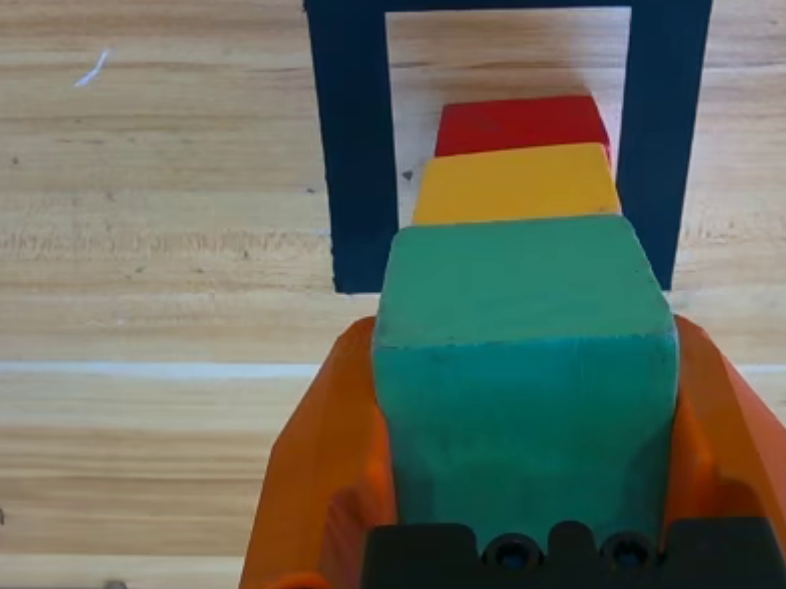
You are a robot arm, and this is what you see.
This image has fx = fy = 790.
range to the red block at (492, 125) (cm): 19.3
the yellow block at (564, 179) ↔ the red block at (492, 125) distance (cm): 4.6
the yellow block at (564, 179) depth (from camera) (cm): 15.3
